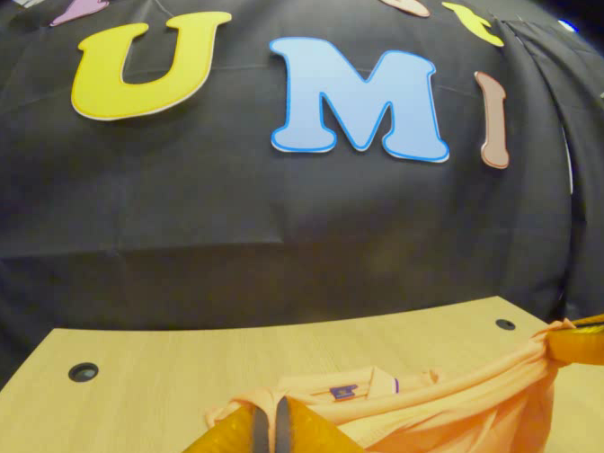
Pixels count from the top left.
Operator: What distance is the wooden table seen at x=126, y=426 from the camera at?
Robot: 0.223m.
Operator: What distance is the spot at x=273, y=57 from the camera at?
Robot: 0.477m.
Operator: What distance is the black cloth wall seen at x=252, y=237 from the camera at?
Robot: 0.515m.
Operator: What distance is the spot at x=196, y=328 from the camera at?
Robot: 0.509m.
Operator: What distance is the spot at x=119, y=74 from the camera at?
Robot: 0.415m.
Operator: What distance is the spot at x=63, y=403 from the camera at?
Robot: 0.226m.
